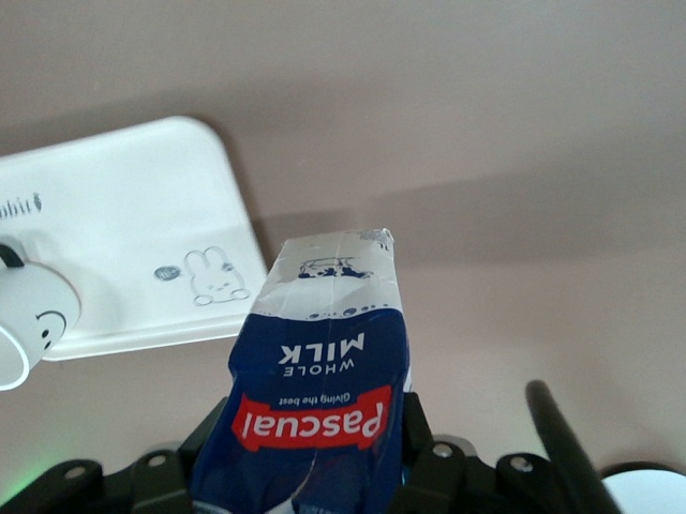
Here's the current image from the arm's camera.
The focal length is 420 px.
the surface at (269, 327)–the carton near (322, 365) distance (centimetres) = 4
the surface at (110, 115) depth value (centimetres) = 34
the surface at (269, 327) depth beyond the carton near (322, 365) (centimetres) = 3
lens-to-tray near (140, 214) distance (centimetres) = 38
distance camera to the cup near (32, 321) (centimetres) = 36
